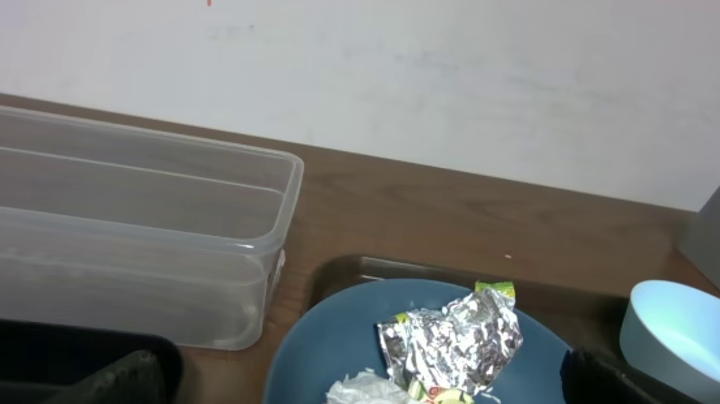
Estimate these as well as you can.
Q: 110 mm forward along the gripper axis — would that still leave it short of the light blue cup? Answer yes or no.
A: yes
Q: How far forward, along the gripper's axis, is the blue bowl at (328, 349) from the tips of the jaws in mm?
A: 137 mm
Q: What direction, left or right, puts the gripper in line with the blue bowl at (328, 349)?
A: left
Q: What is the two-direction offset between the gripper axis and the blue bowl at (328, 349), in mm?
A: left: 23 mm, down: 122 mm
